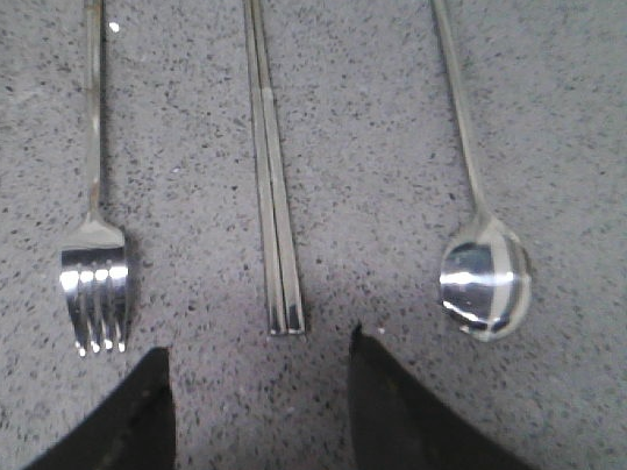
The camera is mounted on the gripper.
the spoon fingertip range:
0.148 m.
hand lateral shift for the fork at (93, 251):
0.065 m left.
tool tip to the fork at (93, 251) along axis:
0.107 m.
